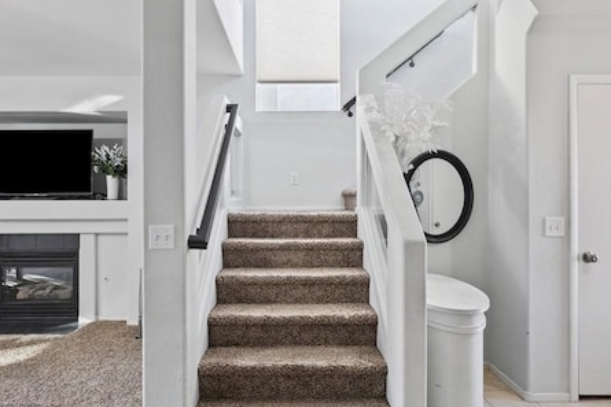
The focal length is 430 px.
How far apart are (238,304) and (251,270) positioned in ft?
0.94

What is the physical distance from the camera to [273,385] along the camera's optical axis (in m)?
2.31

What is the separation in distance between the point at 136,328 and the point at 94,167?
1.78m

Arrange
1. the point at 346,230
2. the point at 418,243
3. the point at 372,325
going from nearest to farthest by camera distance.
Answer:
the point at 418,243 → the point at 372,325 → the point at 346,230

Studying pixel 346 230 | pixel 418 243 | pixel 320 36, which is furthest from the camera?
pixel 320 36

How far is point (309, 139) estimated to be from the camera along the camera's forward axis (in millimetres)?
4463

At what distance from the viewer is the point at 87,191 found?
4.52m

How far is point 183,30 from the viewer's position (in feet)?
6.65

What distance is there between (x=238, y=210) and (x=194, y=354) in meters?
1.91

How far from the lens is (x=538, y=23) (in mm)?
2827

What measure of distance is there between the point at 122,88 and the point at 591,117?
13.4 ft

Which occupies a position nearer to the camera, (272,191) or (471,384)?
(471,384)

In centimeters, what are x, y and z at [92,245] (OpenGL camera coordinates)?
(-222, -44, -446)

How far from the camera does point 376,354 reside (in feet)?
7.99

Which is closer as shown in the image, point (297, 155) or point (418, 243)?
point (418, 243)

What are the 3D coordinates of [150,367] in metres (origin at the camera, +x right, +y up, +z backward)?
(-0.74, -0.78, -2.05)

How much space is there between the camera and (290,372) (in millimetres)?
2295

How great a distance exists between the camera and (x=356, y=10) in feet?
14.6

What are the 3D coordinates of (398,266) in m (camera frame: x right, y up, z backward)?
(0.45, -0.30, -2.11)

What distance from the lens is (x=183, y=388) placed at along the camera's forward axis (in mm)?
2039

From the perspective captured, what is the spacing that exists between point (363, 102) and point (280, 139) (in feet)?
4.95

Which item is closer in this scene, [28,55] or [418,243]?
[418,243]

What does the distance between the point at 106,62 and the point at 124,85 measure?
0.49m
